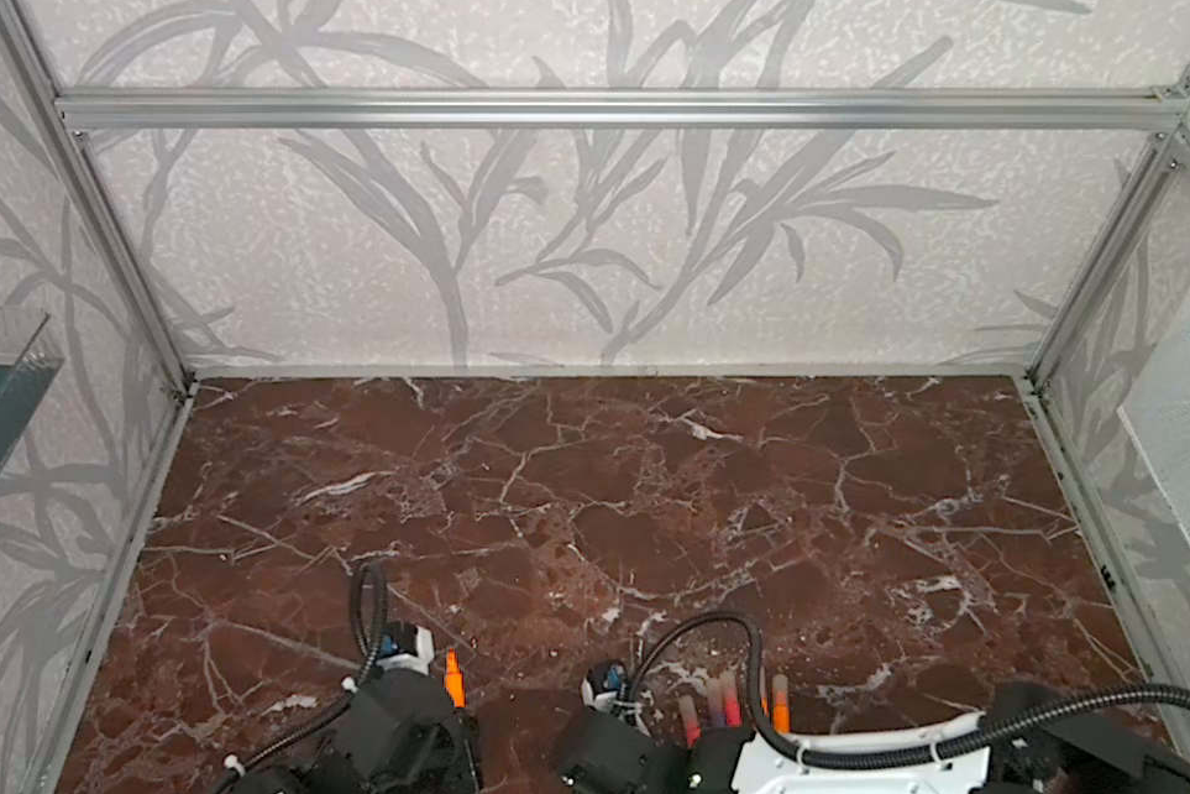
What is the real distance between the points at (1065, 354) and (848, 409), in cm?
30.8
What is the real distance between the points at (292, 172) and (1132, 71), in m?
0.921
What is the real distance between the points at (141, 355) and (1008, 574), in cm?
110.8
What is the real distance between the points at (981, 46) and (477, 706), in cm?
85.9
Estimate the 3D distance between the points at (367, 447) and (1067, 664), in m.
0.844
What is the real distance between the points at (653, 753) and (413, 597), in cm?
42.0
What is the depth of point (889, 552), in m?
1.062
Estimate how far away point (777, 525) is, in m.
1.086
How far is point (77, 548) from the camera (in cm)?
104.5
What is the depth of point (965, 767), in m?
0.489
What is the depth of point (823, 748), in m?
0.568
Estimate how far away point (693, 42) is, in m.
0.939
